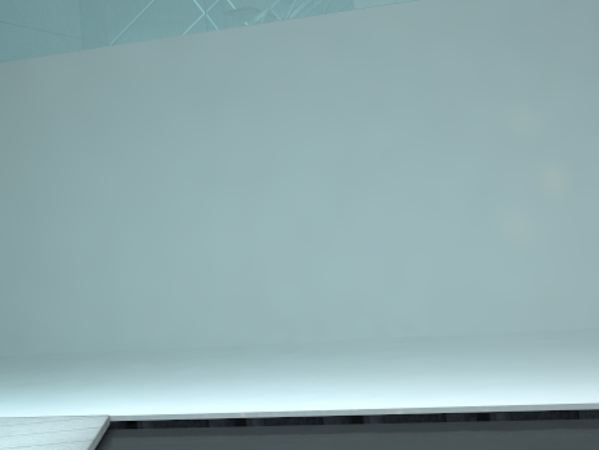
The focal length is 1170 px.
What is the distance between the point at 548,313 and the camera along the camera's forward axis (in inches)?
264

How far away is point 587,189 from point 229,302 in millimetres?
2284

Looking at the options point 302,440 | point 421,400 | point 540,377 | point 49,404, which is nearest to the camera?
point 302,440

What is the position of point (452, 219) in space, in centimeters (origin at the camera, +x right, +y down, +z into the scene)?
(89, -4, 685)

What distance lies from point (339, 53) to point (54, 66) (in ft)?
6.47

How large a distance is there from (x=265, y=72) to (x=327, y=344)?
1.71 m

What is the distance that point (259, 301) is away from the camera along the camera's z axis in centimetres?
727

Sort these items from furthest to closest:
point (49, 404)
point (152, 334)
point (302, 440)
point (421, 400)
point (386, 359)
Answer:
point (152, 334) → point (386, 359) → point (49, 404) → point (421, 400) → point (302, 440)

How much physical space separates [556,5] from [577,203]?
1.12 m

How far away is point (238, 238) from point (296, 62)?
45.2 inches

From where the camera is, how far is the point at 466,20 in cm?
678

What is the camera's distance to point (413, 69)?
22.6ft

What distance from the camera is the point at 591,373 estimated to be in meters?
5.05

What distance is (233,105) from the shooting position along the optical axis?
287 inches

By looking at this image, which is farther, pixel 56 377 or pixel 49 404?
pixel 56 377

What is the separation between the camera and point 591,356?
554 centimetres

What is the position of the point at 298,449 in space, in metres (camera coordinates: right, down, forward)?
(-0.01, 0.81, 4.30)

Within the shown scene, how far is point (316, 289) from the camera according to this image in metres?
7.15

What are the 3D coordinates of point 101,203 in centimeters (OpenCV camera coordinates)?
(-129, -14, 761)

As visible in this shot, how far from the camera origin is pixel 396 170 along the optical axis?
695cm

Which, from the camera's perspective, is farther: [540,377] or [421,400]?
[540,377]

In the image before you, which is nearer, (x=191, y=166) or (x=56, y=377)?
(x=56, y=377)

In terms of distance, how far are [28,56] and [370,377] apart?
7.00ft
